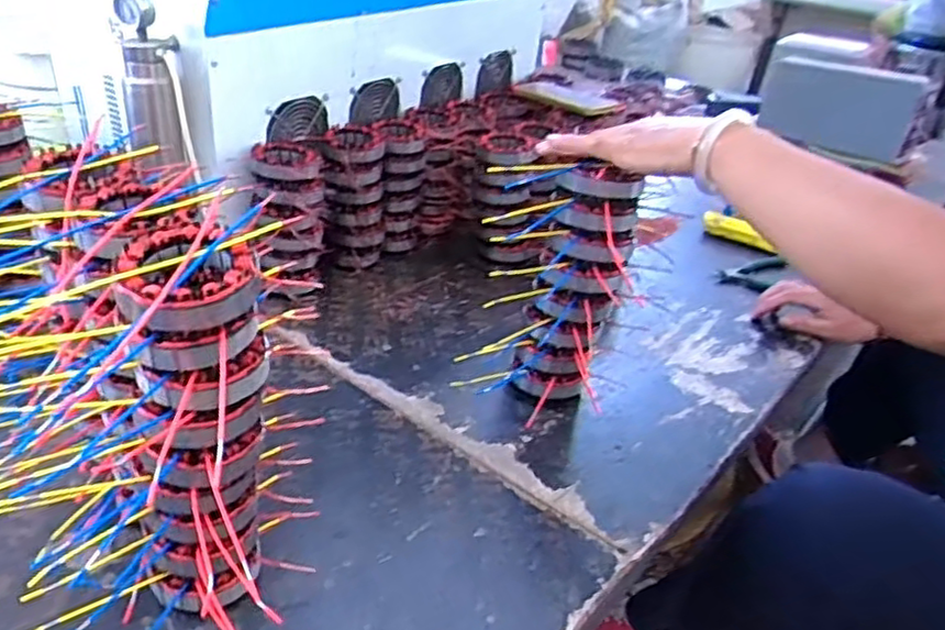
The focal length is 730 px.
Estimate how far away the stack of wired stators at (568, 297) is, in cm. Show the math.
Endpoints: (608, 166), (550, 401)
Physical span ~ 25.6 cm
Span in pixels = sqrt((608 - 550)**2 + (401 - 166)**2) = 242 px
Depth = focal length * physical span / span in pixels = 730 * 25.6 / 242 = 77.2 cm
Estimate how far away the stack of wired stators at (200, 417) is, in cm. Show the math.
Endpoints: (178, 225), (227, 607)
Physical span ~ 26.8 cm
Span in pixels = sqrt((227 - 178)**2 + (607 - 225)**2) = 385 px
Depth = focal length * physical span / span in pixels = 730 * 26.8 / 385 = 50.8 cm
